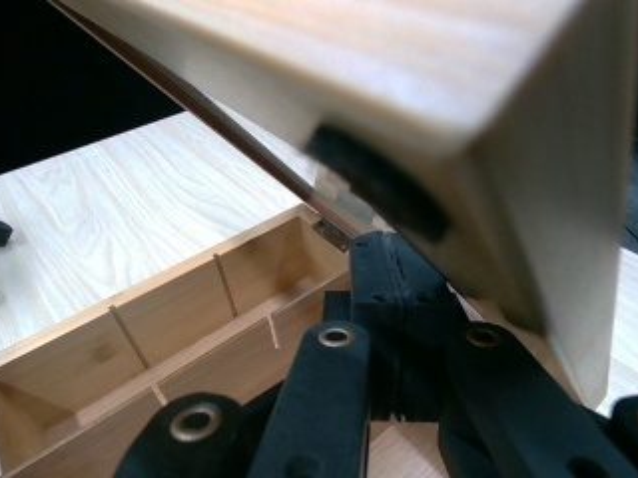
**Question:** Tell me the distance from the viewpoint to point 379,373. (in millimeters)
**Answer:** Maybe 81 millimeters.

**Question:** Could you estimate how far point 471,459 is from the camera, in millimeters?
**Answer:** About 67 millimeters from the camera.

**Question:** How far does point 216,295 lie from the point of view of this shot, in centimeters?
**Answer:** Roughly 31.5 centimeters from the viewpoint.

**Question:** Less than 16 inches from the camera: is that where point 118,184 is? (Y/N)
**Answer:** N

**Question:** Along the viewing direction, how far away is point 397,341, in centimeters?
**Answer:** Roughly 8.0 centimeters from the viewpoint.

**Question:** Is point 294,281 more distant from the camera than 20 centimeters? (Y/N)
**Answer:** Y

